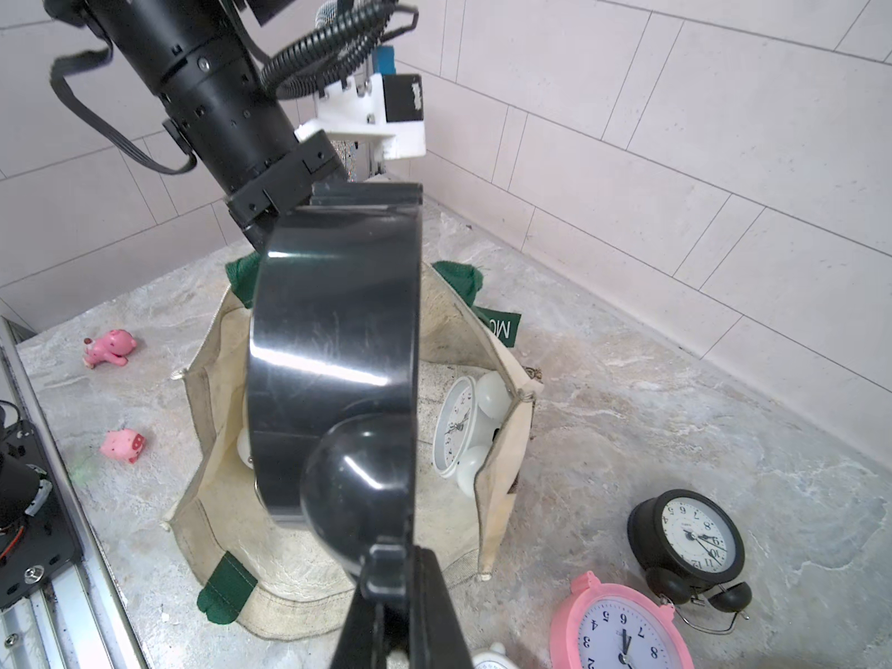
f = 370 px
1. From the camera's view, which side of the black alarm clock near (684, 537) should you push, right or left, to slide it toward the white clock near (476, 405)?
Right
2. If you covered the right half of this photo with your hand, would most of the pink clock near (614, 630) still be visible?
No
3. Which side of the image centre is crowded by the pink clock near (614, 630), left or right?
Right
4. From the camera's view, the space between the white clock near (476, 405) and the black alarm clock near (684, 537) lies on which side of the white clock near (476, 405), right or left?
Right
